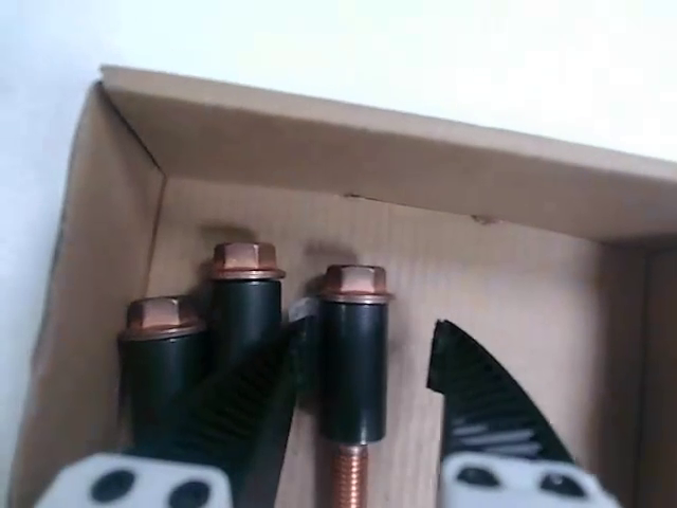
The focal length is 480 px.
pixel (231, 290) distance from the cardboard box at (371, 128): 5.6 centimeters
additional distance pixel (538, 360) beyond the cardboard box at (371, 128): 4.8 centimeters
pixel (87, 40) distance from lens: 13.6 centimeters
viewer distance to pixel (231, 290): 12.4 centimeters
